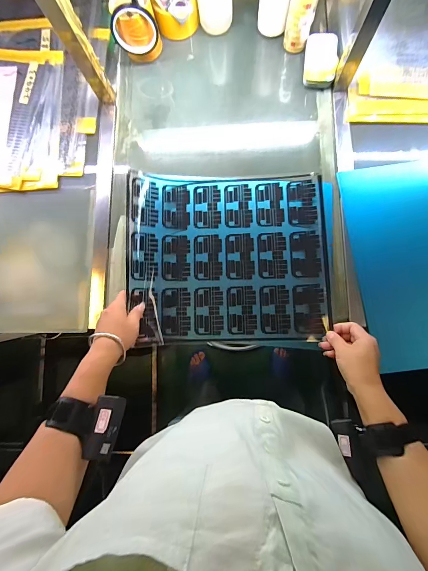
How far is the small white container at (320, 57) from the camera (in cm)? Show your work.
Endpoints: (323, 32), (319, 88)
Real size ≈ 11.8 cm
Size in pixels = √((323 - 319)² + (88 - 32)²) = 56 px
Focal length ≈ 290 px
Depth = focal length · real size / size in pixels = 290 · 11.8 / 56 = 61.1 cm
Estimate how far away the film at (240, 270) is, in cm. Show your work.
Endpoints: (126, 259), (328, 259)
Real size ≈ 38.3 cm
Size in pixels = 328 - 126 = 202 px
Depth = focal length · real size / size in pixels = 290 · 38.3 / 202 = 55.0 cm
